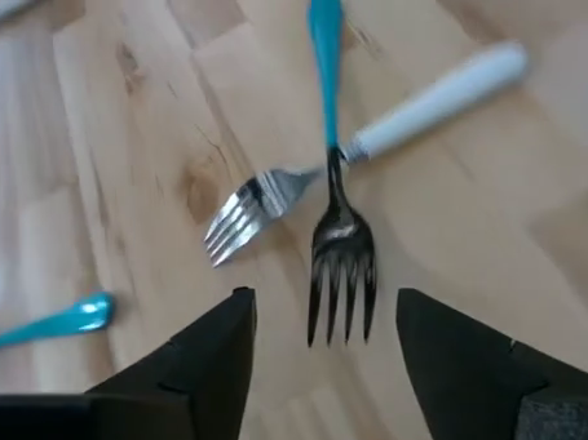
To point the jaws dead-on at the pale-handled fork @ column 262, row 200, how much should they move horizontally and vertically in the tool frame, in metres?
Roughly 0.024m to the left and 0.007m up.
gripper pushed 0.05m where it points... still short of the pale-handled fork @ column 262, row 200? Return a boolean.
true
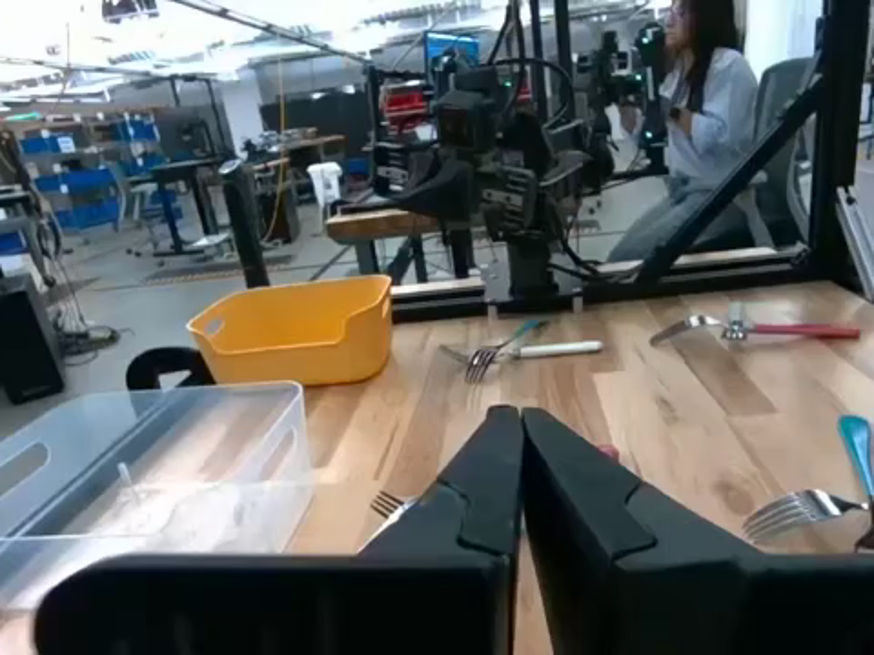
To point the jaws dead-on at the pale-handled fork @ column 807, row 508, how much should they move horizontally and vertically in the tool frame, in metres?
Roughly 0.179m to the right and 0.150m down.
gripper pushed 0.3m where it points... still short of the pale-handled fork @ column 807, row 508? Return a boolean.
false
